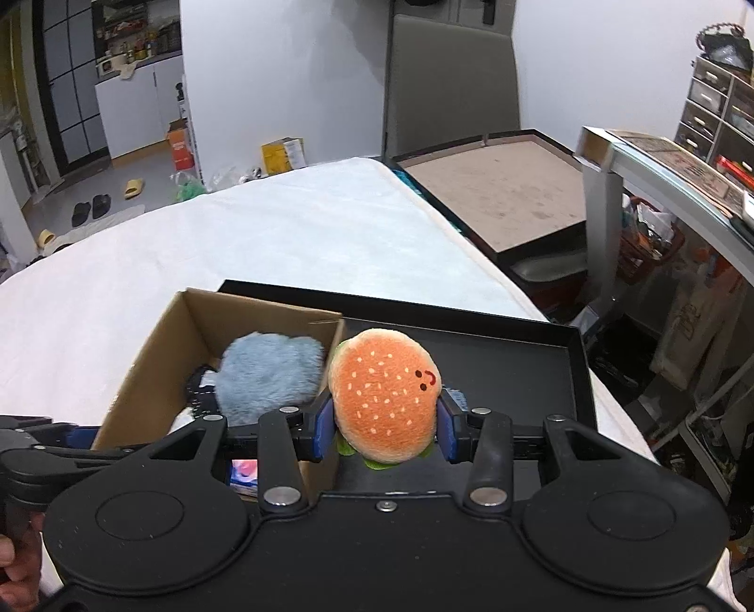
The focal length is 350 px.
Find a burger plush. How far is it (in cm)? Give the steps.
Location: (384, 400)
Edge pixels: (332, 396), (438, 396)
Size in the image = 438 − 332 = 106 px
Physical size ≈ 3.7 cm
Depth = focal length × physical size ÷ size in the image = 350 × 3.7 ÷ 106 = 12.2 cm
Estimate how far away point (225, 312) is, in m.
0.28
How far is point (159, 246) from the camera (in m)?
0.49
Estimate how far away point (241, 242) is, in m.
0.50
